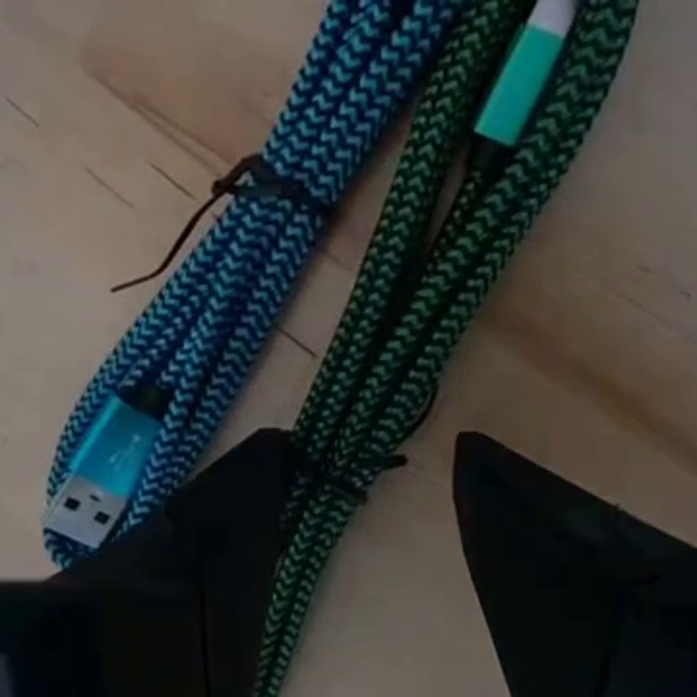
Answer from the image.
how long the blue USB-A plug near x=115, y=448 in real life 3.5cm
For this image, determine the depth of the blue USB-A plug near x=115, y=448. 12.1cm
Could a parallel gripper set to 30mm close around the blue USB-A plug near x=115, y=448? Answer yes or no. yes
